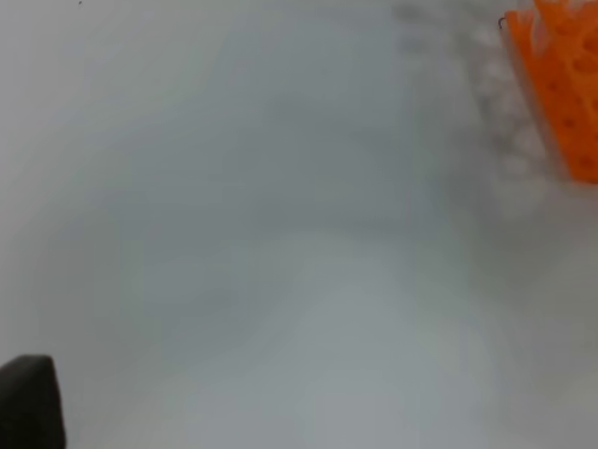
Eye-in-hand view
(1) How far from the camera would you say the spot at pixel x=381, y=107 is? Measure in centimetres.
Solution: 47 cm.
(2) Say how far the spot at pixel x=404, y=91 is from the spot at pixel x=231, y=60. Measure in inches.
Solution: Just about 5 in.
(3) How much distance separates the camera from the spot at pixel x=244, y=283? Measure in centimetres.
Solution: Depth: 39 cm.
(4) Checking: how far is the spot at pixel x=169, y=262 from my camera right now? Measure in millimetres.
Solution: Close to 399 mm.
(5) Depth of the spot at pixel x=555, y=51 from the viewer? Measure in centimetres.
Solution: 44 cm or so.
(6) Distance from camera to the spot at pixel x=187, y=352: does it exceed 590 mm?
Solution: Nope
